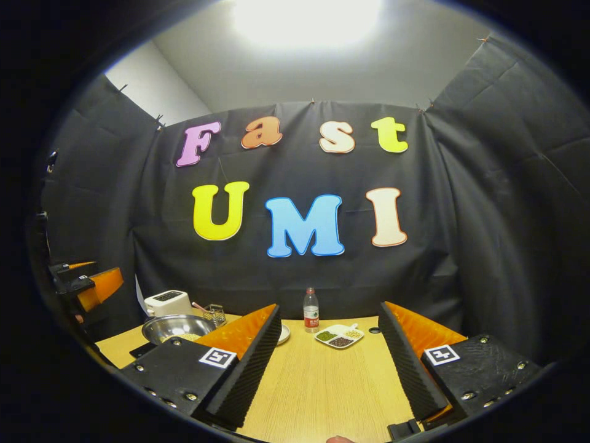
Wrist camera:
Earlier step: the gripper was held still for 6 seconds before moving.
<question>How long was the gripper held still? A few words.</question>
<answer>6 seconds</answer>
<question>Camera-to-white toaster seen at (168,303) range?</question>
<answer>62.2 centimetres from the camera.</answer>
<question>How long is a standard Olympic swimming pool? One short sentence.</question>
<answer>An Olympic swimming pool is 50 metres long.</answer>
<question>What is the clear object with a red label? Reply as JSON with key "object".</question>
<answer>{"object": "bottle"}</answer>
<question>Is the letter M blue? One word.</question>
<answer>Yes</answer>
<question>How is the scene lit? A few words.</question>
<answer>Bright overhead light</answer>
